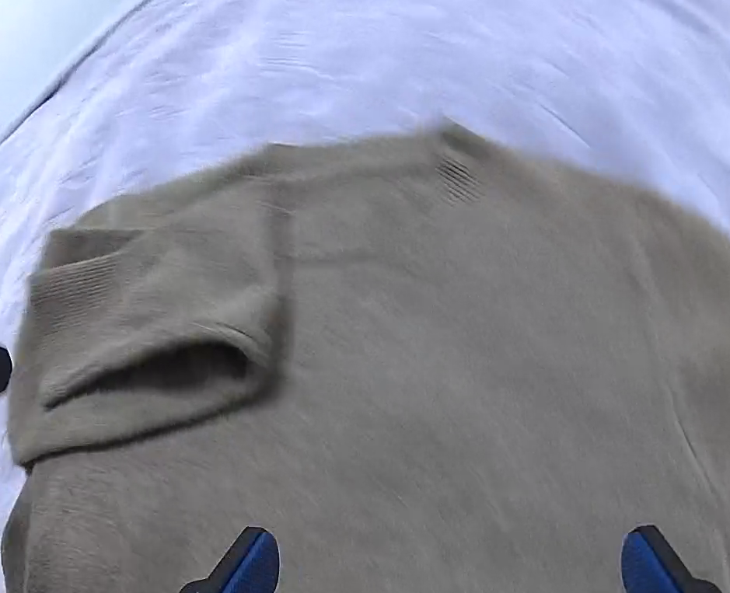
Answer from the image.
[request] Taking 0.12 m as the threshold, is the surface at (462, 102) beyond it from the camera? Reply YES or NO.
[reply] YES
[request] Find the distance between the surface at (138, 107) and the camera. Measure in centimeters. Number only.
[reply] 38
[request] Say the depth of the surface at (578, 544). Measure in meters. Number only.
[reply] 0.14
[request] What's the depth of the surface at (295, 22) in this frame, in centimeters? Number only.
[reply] 39
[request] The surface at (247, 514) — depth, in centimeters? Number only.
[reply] 18
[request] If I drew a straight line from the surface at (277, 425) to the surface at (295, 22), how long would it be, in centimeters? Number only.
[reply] 37
